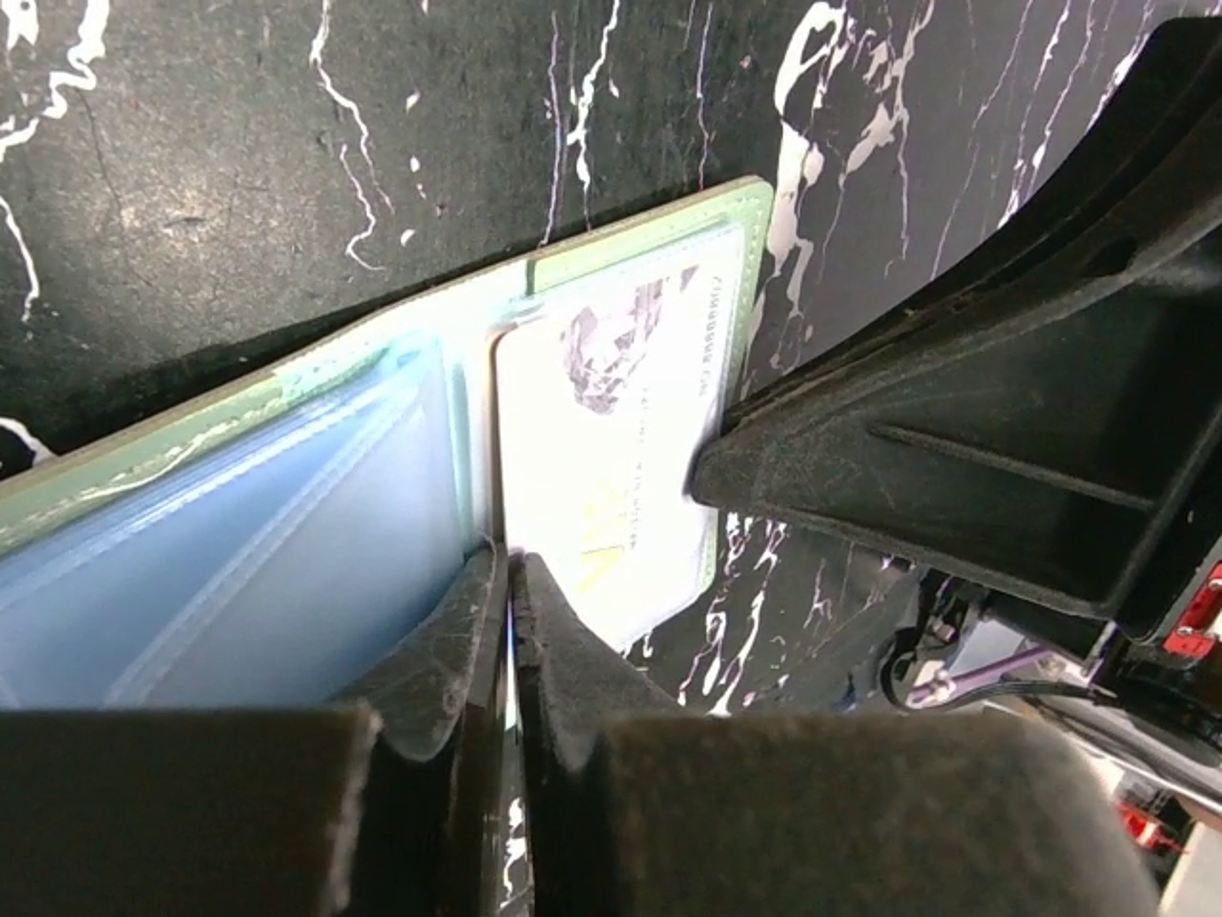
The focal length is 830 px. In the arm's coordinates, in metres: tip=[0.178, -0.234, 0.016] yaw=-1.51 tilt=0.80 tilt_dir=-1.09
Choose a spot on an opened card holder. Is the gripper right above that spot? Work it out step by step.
Opened card holder: at (107, 574)
Where the gripper would land: (506, 564)
Error right in the picture ≈ -0.062 m
Error up in the picture ≈ 0.033 m
Picture right, in the arm's axes = (cos(yaw), sin(yaw)) = (cos(-1.51), sin(-1.51)) = (0.061, -0.998)
Picture up, in the arm's axes = (-sin(yaw), cos(yaw)) = (0.998, 0.061)
Move = error right * picture right + error up * picture up = -0.062 * (0.061, -0.998) + 0.033 * (0.998, 0.061) = (0.029, 0.064) m
Target = tip + move = (0.178, -0.234) + (0.029, 0.064) = (0.207, -0.170) m
Length of the move = sqrt(0.029^2 + 0.064^2) = 0.070 m
Lined up (within 0.02 m)? 0.070 >= 0.02, so no
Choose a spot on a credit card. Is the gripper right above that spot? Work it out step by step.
Credit card: at (613, 430)
Where the gripper would land: (506, 564)
Error right in the picture ≈ 0.023 m
Error up in the picture ≈ 0.021 m
Picture right, in the arm's axes = (cos(yaw), sin(yaw)) = (cos(-1.51), sin(-1.51)) = (0.061, -0.998)
Picture up, in the arm's axes = (-sin(yaw), cos(yaw)) = (0.998, 0.061)
Move = error right * picture right + error up * picture up = 0.023 * (0.061, -0.998) + 0.021 * (0.998, 0.061) = (0.022, -0.022) m
Target = tip + move = (0.178, -0.234) + (0.022, -0.022) = (0.200, -0.256) m
Length of the move = sqrt(0.022^2 + (-0.022)^2) = 0.031 m
Lined up (within 0.02 m)? 0.031 >= 0.02, so no
